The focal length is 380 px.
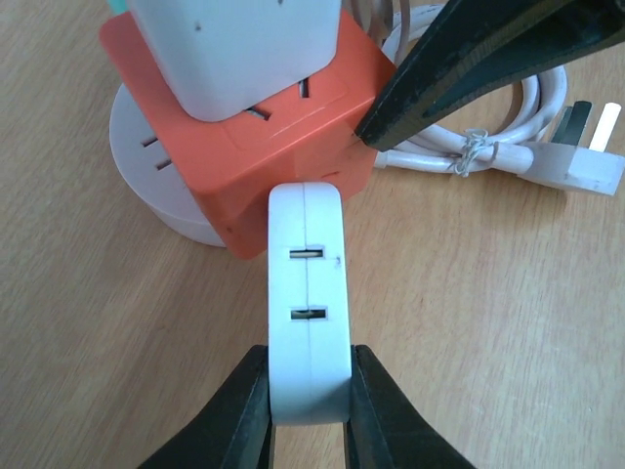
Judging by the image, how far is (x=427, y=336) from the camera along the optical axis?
158 mm

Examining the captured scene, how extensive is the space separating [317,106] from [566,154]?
0.114m

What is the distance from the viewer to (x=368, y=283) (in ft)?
0.542

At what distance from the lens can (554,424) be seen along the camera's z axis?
0.482 ft

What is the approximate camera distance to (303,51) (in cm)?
8.3

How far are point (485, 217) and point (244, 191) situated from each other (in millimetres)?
127

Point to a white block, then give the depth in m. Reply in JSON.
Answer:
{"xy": [234, 48], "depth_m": 0.071}

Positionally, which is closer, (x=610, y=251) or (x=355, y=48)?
(x=355, y=48)

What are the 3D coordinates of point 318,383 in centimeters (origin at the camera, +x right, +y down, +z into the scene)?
(0.2, 3.0, 7.5)

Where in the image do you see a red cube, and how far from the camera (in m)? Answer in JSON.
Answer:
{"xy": [292, 146], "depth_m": 0.087}

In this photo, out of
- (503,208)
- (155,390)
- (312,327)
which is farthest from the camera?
(503,208)

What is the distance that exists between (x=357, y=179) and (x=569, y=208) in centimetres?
11.2

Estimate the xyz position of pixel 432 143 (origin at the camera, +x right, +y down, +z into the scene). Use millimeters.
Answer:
(54, -39, 169)

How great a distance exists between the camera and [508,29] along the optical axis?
0.074 metres

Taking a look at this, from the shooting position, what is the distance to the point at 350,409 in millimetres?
77

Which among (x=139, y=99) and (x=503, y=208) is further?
(x=503, y=208)

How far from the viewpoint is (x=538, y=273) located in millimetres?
166

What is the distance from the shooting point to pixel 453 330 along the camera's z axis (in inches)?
6.24

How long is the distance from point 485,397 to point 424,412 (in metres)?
0.026

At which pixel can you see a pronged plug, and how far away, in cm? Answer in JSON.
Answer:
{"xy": [548, 156], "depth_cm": 15.2}

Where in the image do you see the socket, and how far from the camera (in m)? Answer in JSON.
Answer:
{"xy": [146, 166], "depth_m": 0.149}
